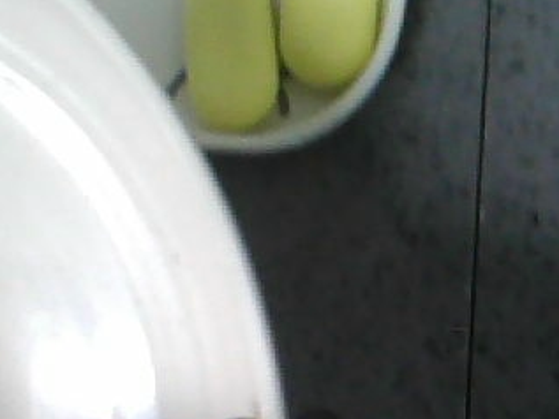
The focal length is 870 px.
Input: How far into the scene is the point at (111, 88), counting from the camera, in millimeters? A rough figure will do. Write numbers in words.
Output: one hundred thirty-three millimetres
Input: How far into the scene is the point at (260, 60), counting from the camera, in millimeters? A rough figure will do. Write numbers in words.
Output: two hundred seven millimetres
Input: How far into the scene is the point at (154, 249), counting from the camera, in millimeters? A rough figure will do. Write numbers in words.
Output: one hundred thirty-nine millimetres
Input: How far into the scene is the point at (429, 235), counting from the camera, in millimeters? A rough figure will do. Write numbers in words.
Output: two hundred millimetres
